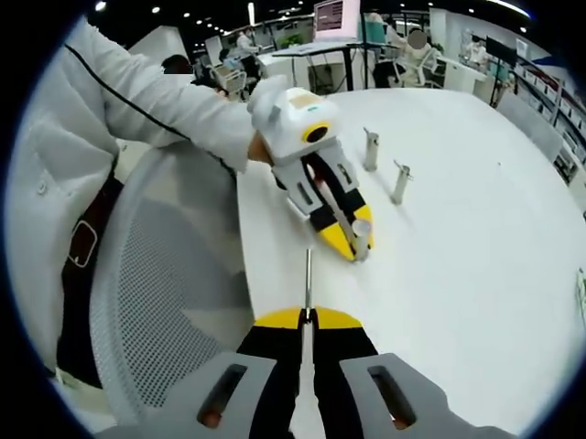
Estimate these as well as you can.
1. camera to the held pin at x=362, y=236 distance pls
approximately 16.6 cm
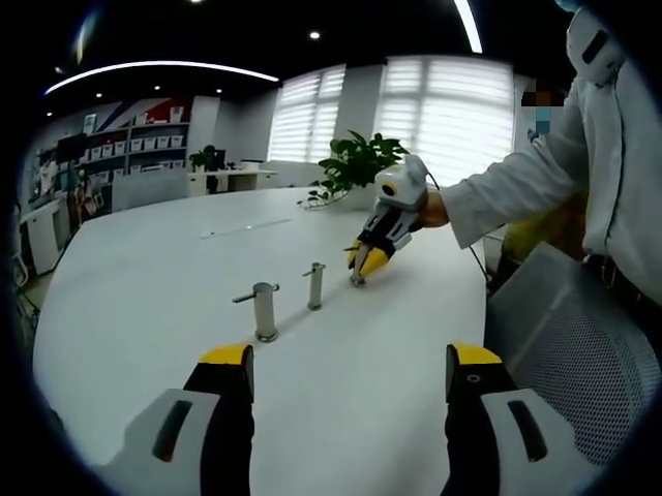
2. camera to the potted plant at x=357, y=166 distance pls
approximately 85.9 cm
